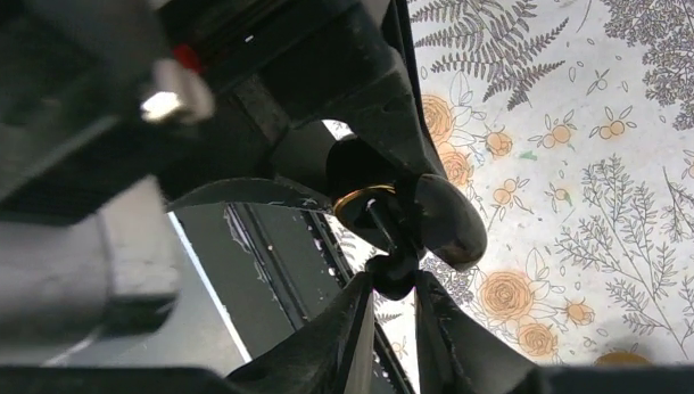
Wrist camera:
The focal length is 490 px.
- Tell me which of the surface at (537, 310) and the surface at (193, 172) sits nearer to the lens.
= surface at (193, 172)
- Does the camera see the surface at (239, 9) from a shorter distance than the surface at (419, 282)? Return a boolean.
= true
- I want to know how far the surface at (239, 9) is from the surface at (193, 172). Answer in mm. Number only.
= 40
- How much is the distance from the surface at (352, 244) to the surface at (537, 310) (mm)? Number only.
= 157
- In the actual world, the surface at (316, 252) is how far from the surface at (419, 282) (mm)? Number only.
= 299
